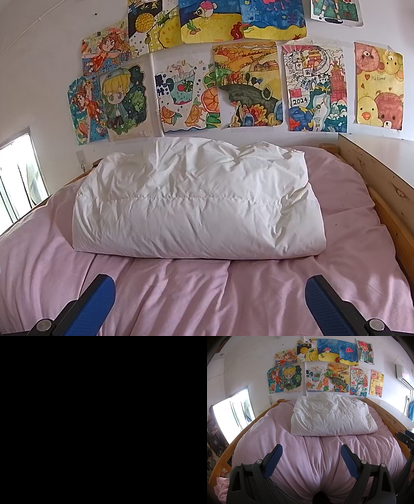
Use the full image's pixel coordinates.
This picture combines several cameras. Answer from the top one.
Can you tell how much farther the camera is from pixel (211, 284) than from the pink cover at (233, 324)?
a: 2.9 in
b: 1.6 in
c: 0.9 in
d: 0.5 in
Answer: a
Compute the depth of the white puffy quilted garment at (196, 206) in camera coordinates.
a: 32.6 in
b: 15.1 in
Answer: b
whats closer to the camera pixel (341, 281) or pixel (149, 55)
a: pixel (149, 55)
b: pixel (341, 281)
Answer: b
